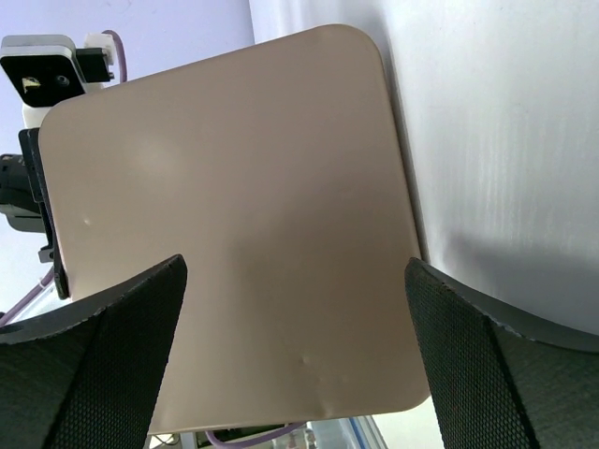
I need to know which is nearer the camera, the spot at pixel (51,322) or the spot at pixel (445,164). The spot at pixel (51,322).
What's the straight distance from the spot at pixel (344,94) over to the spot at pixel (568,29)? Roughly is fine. 3 in.
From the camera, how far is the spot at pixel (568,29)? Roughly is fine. 3 in.
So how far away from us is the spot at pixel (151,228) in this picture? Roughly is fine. 7 in.
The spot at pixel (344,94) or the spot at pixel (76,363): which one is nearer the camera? The spot at pixel (76,363).
